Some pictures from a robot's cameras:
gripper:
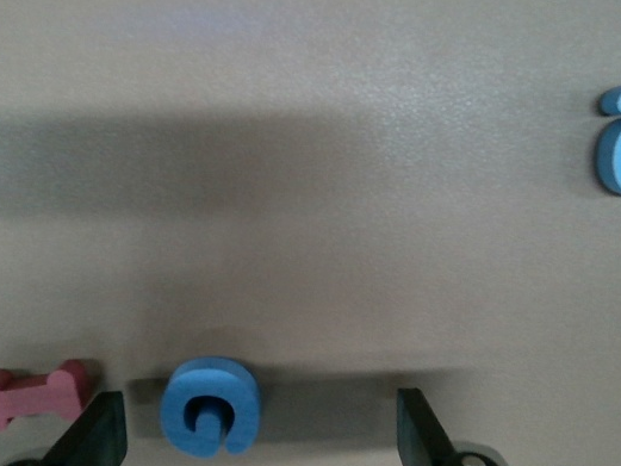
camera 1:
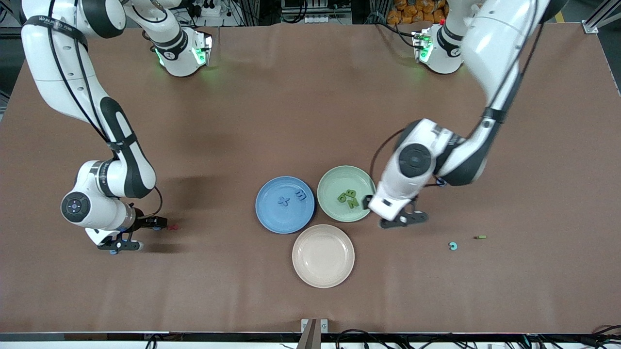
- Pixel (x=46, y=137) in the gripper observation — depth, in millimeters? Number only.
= 131
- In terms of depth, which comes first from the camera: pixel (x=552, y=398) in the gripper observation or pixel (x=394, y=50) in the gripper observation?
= pixel (x=394, y=50) in the gripper observation
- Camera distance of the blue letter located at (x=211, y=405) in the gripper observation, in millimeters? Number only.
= 146
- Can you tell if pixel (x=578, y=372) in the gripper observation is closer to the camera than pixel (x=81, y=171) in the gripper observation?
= No.
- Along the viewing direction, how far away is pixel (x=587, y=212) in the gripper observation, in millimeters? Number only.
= 144
